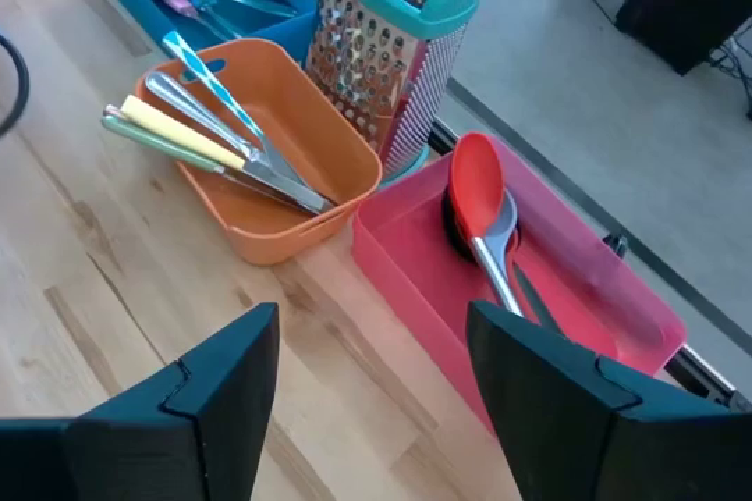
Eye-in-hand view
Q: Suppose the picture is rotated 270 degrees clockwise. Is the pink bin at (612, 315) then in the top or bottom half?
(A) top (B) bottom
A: (A)
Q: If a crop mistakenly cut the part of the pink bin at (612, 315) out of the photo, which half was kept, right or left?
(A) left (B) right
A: (A)
